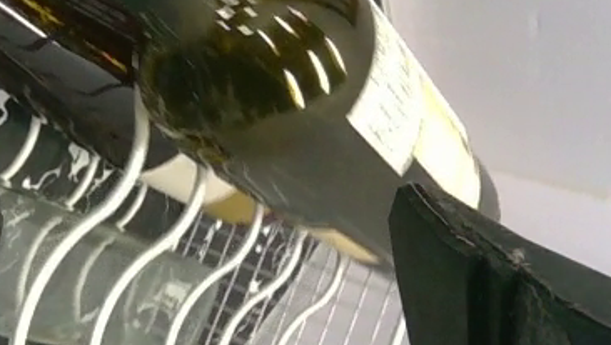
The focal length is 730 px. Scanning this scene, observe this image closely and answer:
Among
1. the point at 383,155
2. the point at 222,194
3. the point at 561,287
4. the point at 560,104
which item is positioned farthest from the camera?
the point at 560,104

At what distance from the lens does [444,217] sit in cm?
12.2

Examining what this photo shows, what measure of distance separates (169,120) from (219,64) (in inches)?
1.08

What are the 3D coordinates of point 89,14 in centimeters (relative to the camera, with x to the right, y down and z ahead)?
(-8.2, -6.0, 26.4)

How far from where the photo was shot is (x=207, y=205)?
0.360 metres

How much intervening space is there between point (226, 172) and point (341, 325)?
39.8cm

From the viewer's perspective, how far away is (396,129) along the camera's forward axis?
0.226 m

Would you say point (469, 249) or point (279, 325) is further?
point (279, 325)

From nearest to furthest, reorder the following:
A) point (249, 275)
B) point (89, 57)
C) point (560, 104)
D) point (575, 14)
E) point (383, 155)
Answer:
1. point (383, 155)
2. point (89, 57)
3. point (249, 275)
4. point (575, 14)
5. point (560, 104)

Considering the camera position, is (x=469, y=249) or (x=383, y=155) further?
(x=383, y=155)

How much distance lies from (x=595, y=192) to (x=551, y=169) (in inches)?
1.57

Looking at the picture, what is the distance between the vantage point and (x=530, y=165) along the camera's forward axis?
0.675 m

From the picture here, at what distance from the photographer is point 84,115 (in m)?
0.285

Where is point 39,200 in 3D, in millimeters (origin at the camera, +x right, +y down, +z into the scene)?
(-106, 11, 279)

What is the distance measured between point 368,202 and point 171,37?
3.78 inches

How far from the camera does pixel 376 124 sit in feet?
0.704

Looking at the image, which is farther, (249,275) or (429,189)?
(249,275)

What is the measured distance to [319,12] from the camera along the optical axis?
0.653 feet

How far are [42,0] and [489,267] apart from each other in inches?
8.04

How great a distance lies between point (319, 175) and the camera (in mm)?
222

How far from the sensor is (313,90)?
20.1 cm

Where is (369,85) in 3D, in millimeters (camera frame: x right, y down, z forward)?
(18, -25, 205)

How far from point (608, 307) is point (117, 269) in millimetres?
257
